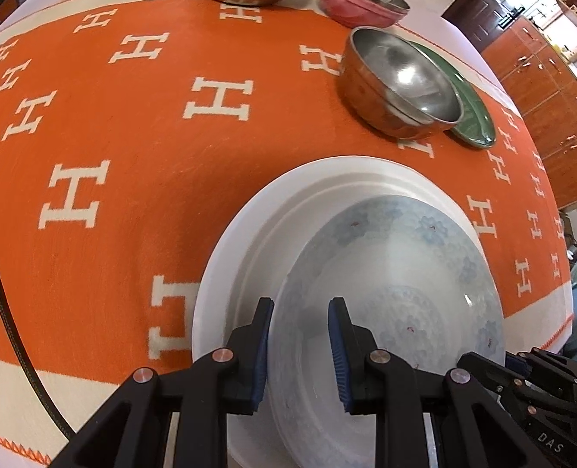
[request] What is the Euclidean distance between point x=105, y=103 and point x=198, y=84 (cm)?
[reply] 7.3 cm.
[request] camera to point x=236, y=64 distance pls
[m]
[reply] 0.183 m.
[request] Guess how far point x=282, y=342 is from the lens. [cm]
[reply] 11.1 cm.
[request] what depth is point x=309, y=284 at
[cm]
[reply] 13.3 cm.
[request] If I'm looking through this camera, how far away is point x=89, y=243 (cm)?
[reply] 11.8 cm.
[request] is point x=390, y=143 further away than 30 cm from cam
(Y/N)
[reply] N.
